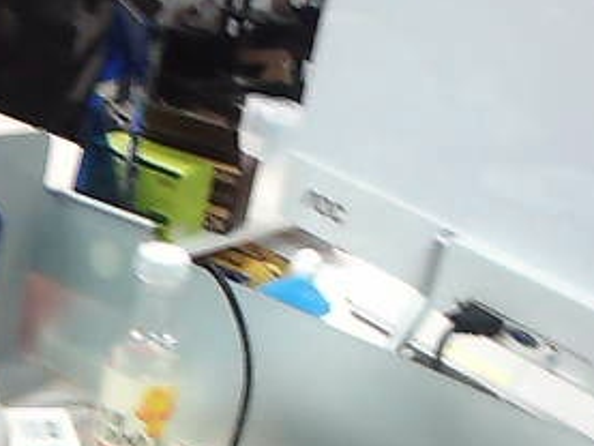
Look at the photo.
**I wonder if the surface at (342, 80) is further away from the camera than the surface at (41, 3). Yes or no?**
no

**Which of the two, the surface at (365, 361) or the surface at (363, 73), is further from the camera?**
surface at (363, 73)

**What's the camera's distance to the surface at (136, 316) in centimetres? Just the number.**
75.0

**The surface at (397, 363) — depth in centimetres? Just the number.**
75.2

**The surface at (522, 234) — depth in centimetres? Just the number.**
85.8

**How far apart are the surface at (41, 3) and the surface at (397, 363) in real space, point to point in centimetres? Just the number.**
206.4

